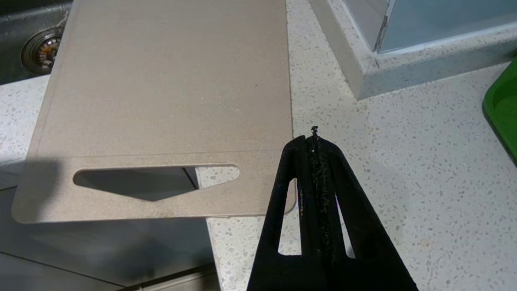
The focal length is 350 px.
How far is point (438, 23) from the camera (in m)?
0.320
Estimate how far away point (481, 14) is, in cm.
32.5
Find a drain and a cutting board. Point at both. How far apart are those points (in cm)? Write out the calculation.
Drain: at (40, 50), depth ≈ 66.7 cm
Cutting board: at (167, 97), depth ≈ 37.2 cm
Offset across the image ≈ 36.5 cm
Depth offset = 66.7 - 37.2 = 29.5 cm
Straight-line distance = √(offset across the image² + depth offset²) = √(36.5² + 29.5²) = 46.9 cm
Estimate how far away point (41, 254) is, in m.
0.620
